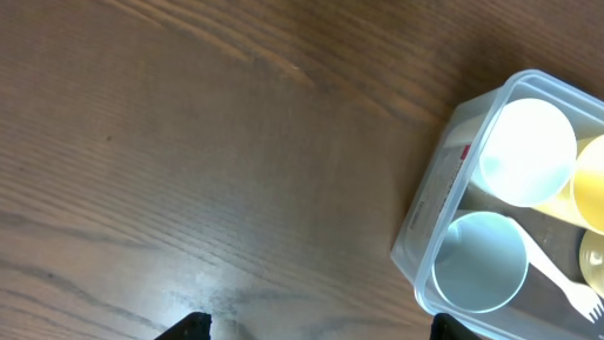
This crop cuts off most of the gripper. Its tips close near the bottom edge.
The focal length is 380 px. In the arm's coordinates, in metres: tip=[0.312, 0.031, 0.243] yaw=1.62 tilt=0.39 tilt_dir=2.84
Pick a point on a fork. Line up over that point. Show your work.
Fork: at (584, 299)
Spot straight below the gripper: (274, 210)
Offset right in the image ≈ 0.314 m
Offset up in the image ≈ -0.094 m
Image right, in the arm's axes = (cos(yaw), sin(yaw)) = (cos(1.62), sin(1.62)) = (-0.049, 0.999)
Image up, in the arm's axes = (-sin(yaw), cos(yaw)) = (-0.999, -0.049)
Move = offset right × image right + offset up × image up = 0.314 × (-0.049, 0.999) + (-0.094) × (-0.999, -0.049) = (0.079, 0.318) m
Target = tip + move = (0.312, 0.031) + (0.079, 0.318) = (0.391, 0.349) m
Distance to move = √(0.079² + 0.318²) = 0.328 m
Already lined up (within 0.02 m)? 0.328 ≥ 0.02, so no
